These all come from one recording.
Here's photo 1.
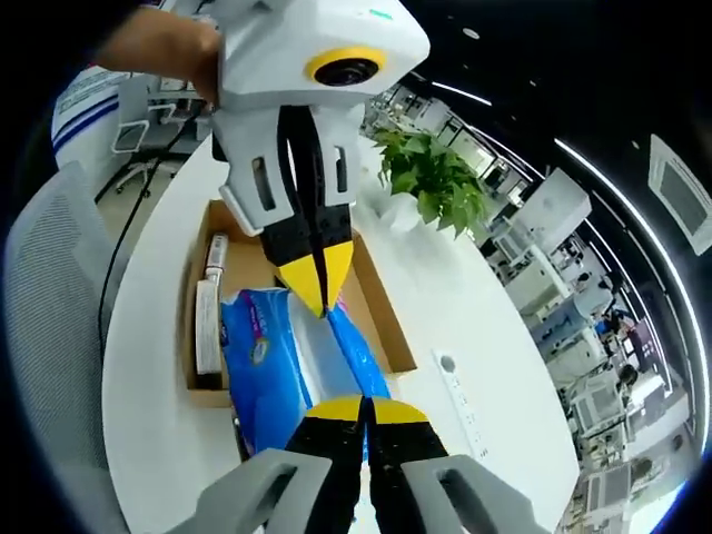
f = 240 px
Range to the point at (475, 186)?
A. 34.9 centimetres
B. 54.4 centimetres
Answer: B. 54.4 centimetres
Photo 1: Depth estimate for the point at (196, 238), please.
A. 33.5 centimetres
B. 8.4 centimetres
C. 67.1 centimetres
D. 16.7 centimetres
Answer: A. 33.5 centimetres
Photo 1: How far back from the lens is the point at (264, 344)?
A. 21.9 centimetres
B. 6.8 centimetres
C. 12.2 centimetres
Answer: C. 12.2 centimetres
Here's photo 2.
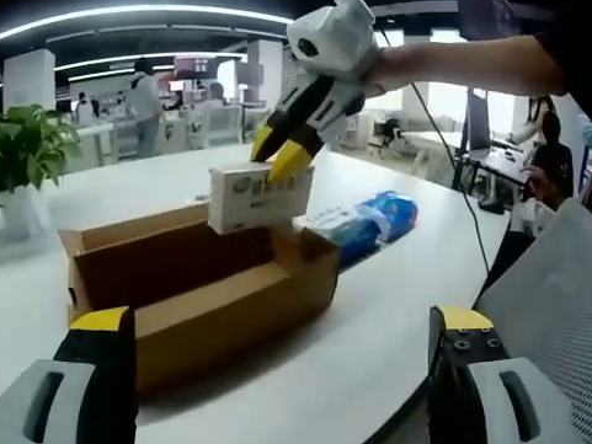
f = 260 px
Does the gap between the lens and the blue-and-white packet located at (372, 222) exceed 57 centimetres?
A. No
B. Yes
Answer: A. No
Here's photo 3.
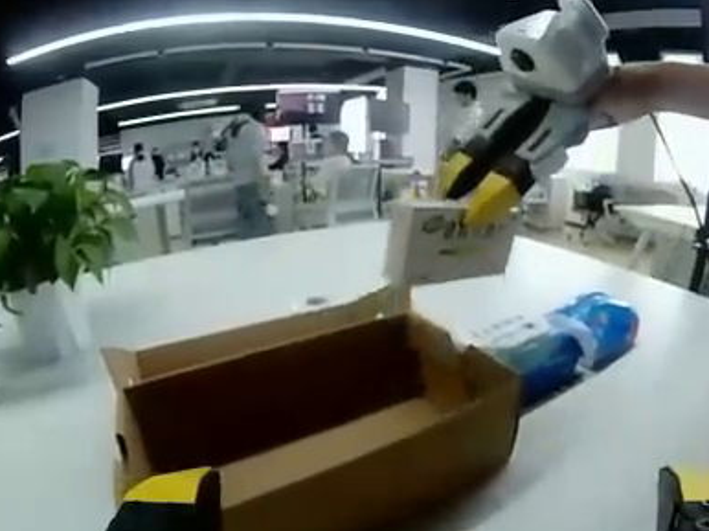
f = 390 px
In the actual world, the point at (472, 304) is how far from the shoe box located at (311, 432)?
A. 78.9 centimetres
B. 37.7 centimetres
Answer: B. 37.7 centimetres
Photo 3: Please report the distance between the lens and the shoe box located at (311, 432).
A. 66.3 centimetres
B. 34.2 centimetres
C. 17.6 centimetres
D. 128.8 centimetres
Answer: B. 34.2 centimetres
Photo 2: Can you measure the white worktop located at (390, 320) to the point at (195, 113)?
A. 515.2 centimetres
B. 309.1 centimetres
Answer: B. 309.1 centimetres
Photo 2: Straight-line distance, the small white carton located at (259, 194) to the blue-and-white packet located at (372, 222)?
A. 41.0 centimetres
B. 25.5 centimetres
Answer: B. 25.5 centimetres
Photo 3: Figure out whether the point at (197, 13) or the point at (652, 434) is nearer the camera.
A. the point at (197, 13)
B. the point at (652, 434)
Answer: B. the point at (652, 434)
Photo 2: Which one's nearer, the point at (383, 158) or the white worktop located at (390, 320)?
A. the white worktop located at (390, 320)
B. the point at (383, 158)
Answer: A. the white worktop located at (390, 320)
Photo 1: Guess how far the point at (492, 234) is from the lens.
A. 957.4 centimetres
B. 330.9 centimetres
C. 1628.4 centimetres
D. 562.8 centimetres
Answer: B. 330.9 centimetres
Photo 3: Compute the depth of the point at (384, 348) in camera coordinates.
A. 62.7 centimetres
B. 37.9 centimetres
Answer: B. 37.9 centimetres
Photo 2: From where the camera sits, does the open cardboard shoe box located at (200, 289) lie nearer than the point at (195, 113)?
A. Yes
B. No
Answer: A. Yes
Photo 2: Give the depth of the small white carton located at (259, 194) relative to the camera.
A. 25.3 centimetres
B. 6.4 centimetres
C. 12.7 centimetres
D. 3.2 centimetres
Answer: A. 25.3 centimetres
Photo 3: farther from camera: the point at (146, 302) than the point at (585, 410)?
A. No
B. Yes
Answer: B. Yes
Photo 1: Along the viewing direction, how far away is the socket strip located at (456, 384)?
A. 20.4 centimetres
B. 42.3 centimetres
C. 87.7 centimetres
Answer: B. 42.3 centimetres
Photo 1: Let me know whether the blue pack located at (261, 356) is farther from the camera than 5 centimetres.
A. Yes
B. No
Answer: A. Yes
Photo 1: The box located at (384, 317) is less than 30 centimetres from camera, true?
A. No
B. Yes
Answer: A. No
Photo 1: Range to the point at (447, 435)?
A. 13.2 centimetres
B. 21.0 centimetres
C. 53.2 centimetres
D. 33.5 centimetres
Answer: D. 33.5 centimetres
